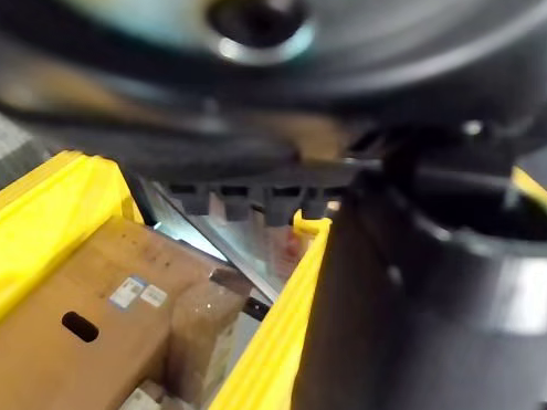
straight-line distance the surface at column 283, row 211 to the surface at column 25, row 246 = 0.65 m.
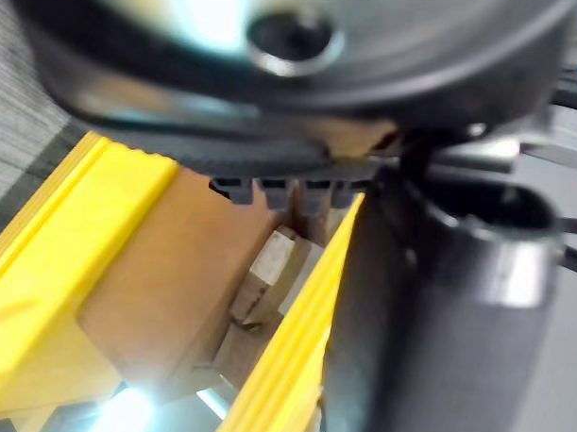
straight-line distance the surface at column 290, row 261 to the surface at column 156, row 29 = 0.50 m.
